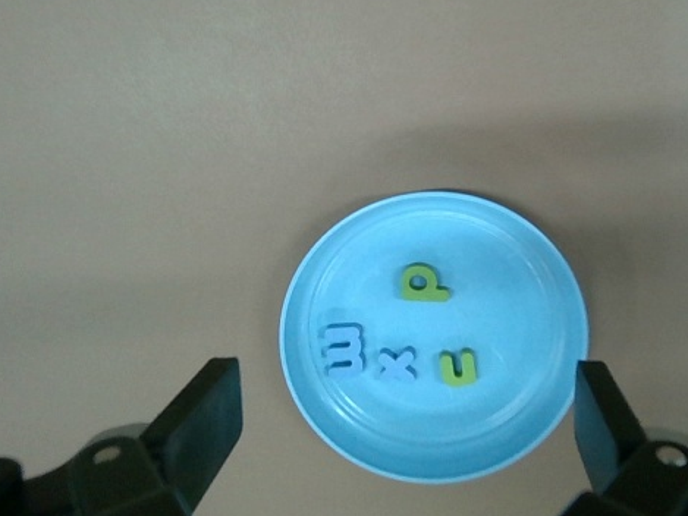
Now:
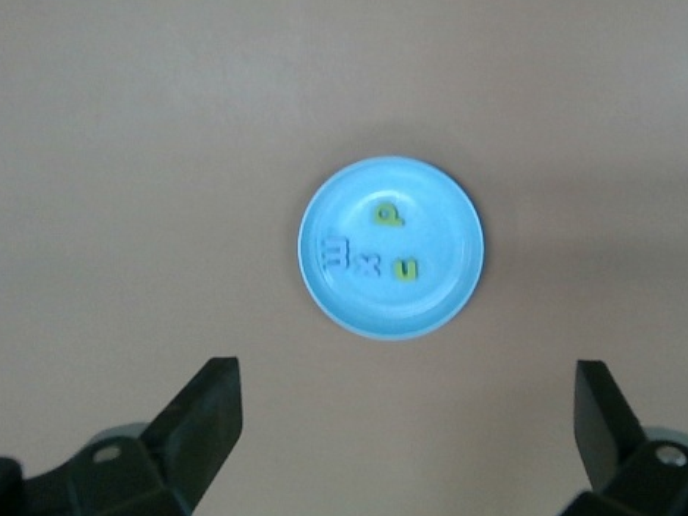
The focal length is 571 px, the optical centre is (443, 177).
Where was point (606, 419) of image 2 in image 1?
on the gripper
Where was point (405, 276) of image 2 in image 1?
[458, 377]
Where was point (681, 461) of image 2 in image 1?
on the gripper
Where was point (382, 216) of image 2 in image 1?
[414, 285]
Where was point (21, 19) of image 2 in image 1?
out of view
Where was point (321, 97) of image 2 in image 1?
[302, 95]
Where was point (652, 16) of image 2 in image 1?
out of view
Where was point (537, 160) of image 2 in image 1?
[664, 177]
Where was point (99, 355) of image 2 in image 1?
out of view
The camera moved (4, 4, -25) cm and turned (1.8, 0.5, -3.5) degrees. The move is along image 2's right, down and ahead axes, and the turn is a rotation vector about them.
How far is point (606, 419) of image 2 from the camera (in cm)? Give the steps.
Match in image 1: it moves with the camera, so can't triangulate
Depth by eye ≈ 12.0 cm
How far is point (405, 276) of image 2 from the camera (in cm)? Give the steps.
Match in image 1: (458, 377)
Lens distortion: small
Corrected for the turn = (458, 377) rotated by (-1.8, -0.5, 3.5) degrees = (440, 398)
Shift in y = 398 − 276 = 122 px
Pixels from centre = 398 − 177 = 221 px
Depth = (focal length × move down − pixels from centre × move ahead) / shift = (571 × 4 − 221 × (-25)) / 122 = (2284 − (-5525)) / 122 = 7809 / 122 = 64.0 cm
